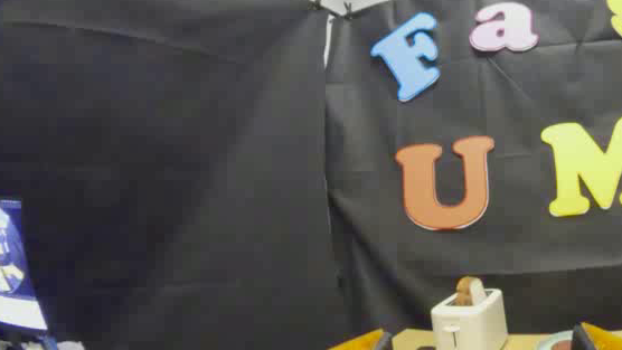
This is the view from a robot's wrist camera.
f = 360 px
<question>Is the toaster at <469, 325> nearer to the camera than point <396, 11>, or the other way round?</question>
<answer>The toaster at <469, 325></answer>
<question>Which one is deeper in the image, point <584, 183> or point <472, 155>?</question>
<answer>Point <472, 155></answer>
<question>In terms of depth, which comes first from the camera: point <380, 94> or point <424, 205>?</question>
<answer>Point <424, 205></answer>
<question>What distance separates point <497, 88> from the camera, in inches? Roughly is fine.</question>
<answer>Approx. 38 inches</answer>
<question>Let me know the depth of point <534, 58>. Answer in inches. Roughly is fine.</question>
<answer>Approx. 36 inches</answer>
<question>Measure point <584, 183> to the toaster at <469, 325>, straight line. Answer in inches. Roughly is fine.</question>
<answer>Approx. 22 inches</answer>
